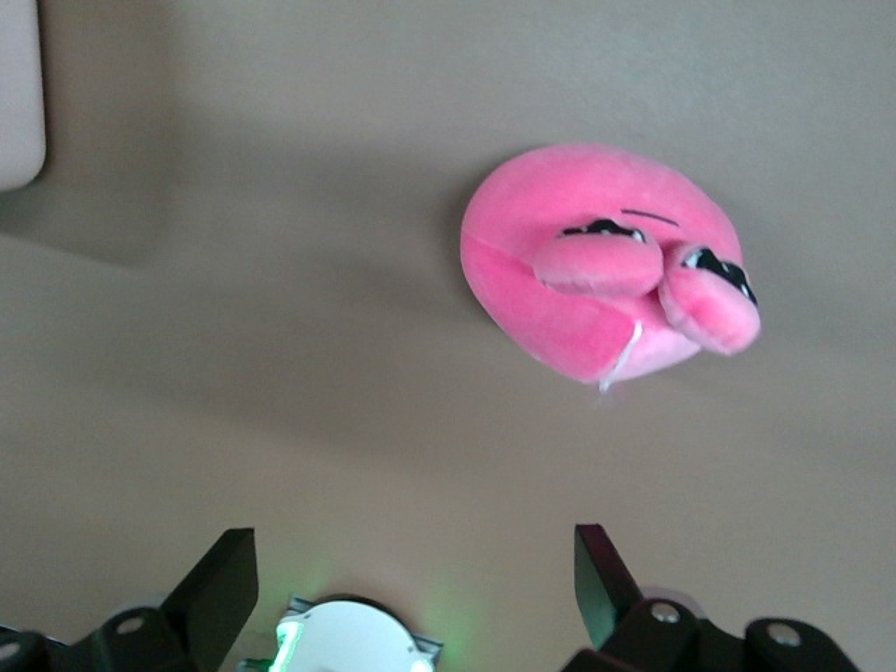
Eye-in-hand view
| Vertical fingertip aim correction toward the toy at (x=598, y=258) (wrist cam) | up |
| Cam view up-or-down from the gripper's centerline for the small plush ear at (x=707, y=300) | up |
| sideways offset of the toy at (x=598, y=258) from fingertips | 79 millimetres right |
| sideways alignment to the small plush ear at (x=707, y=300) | 133 millimetres right |
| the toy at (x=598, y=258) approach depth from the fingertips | 95 millimetres |
